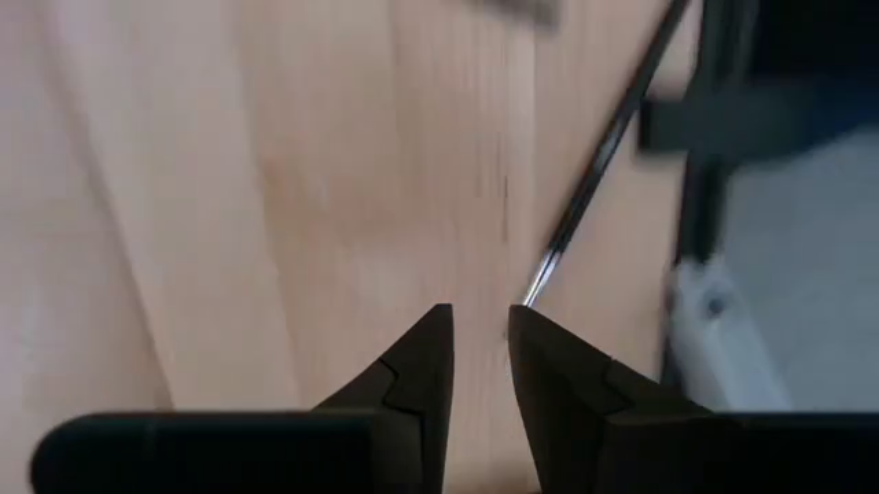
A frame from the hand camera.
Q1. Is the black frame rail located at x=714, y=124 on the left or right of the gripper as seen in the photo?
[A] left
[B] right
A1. B

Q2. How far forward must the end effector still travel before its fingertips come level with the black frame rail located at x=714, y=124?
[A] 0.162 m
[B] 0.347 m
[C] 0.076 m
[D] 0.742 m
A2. C

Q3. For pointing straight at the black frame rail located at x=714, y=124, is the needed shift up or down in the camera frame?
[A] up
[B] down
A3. A

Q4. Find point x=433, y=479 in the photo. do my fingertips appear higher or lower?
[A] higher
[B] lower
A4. A

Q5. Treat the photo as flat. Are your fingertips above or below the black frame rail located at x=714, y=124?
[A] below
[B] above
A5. A

